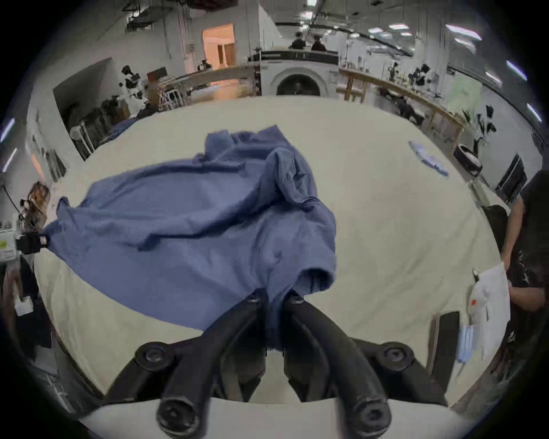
- What is the range offset of the point at (323, 141) behind the point at (161, 248)? A rough figure will do. Reply in plain English.
- The extra depth of the point at (323, 141) over the point at (161, 248) is 187mm.
- What's the depth to the point at (208, 294)? A rough figure will do. Reply in plain English.
- The distance between the camera and the point at (208, 294) comes out to 142mm.
- Compute the norm of the vector from the point at (168, 218) to the point at (208, 294). A rough figure will do. Reply in plain English.
- As the crow flies, the point at (168, 218) to the point at (208, 294) is 146mm.
- Depth difference? the point at (182, 119) vs. the point at (387, 247). A rough figure will do. Reply in plain English.
- The difference in camera distance, the point at (182, 119) minus the point at (387, 247), is 342mm.
- In this photo, does the point at (372, 235) lie less than 90mm from the point the shot was taken from? Reply YES or NO.
- NO
